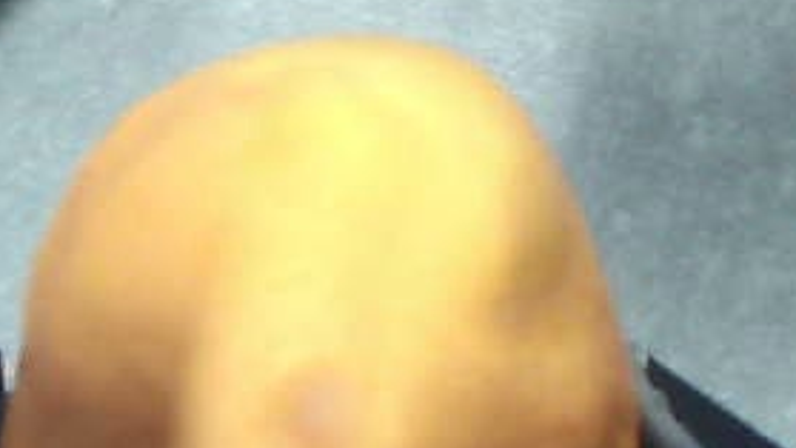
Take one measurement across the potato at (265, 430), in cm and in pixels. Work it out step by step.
Physical size ≈ 5.5 cm
Edges: (4, 430), (640, 430)
Size in pixels = 640 − 4 = 636 px
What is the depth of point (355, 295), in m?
0.10
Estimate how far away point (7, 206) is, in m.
0.31
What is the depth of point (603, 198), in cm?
29.3
